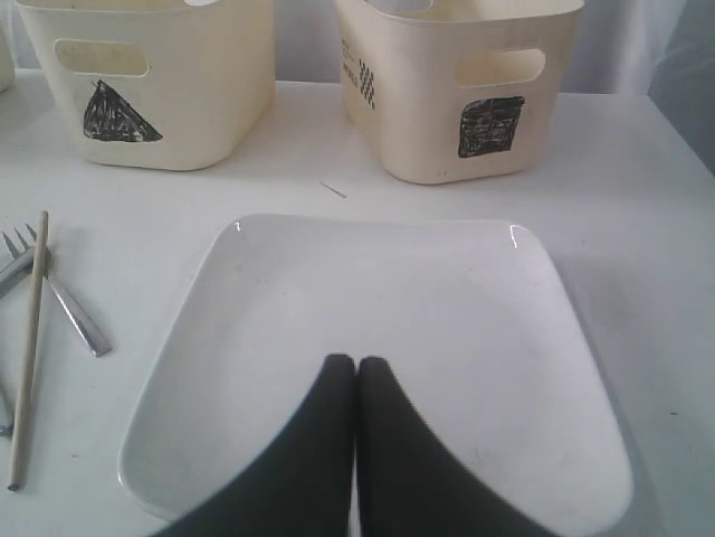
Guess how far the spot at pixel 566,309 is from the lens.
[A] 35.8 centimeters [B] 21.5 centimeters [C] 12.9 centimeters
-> [A] 35.8 centimeters
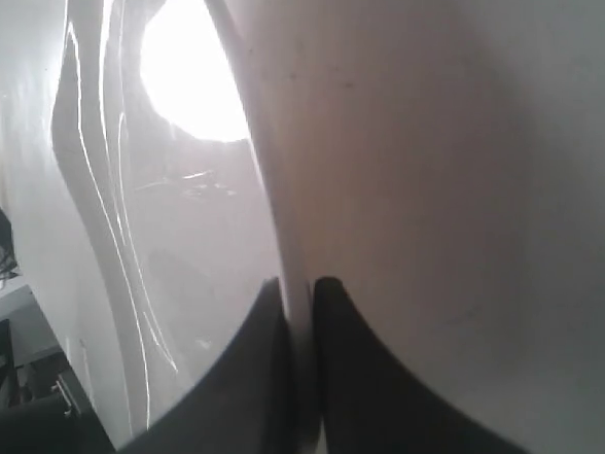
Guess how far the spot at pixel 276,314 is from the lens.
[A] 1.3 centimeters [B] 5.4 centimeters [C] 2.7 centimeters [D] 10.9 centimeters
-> [D] 10.9 centimeters
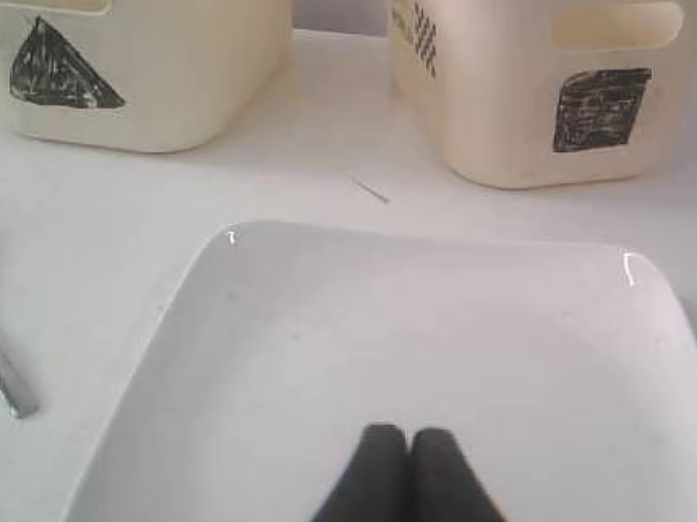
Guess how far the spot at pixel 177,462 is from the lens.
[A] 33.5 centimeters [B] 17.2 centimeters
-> [A] 33.5 centimeters
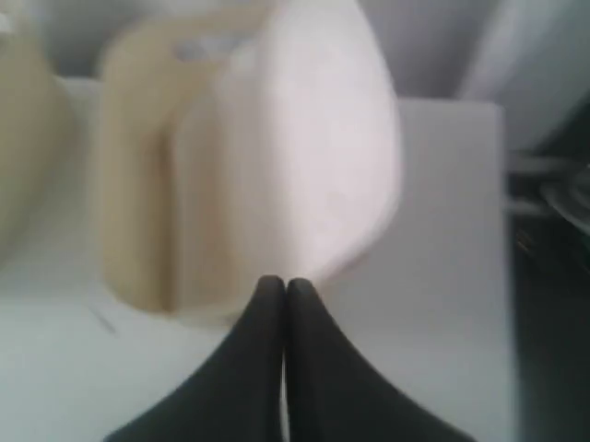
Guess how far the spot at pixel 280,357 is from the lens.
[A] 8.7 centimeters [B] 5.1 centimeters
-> [A] 8.7 centimeters
